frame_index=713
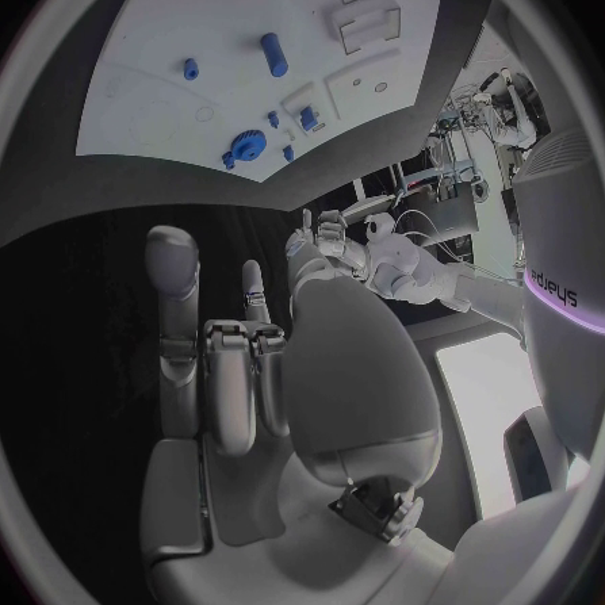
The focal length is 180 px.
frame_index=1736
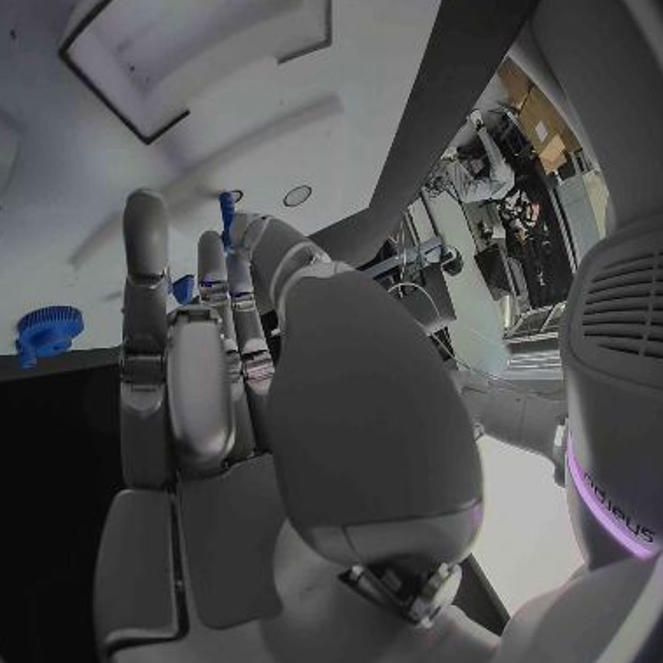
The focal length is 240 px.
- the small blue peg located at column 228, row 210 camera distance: 115 mm
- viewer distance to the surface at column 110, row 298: 149 mm
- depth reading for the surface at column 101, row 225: 82 mm
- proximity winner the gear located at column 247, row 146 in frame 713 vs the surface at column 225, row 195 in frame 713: the gear located at column 247, row 146 in frame 713
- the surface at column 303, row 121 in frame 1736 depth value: 99 mm
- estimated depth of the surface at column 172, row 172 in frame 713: 235 mm
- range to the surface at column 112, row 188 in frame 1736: 70 mm
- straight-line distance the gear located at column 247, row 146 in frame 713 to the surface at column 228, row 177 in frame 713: 129 mm
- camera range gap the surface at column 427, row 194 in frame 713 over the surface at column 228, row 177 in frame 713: 917 mm
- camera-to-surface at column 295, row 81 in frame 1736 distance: 80 mm
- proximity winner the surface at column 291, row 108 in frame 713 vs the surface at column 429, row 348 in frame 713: the surface at column 291, row 108 in frame 713
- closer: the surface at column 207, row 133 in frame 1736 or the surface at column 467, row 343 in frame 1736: the surface at column 207, row 133 in frame 1736
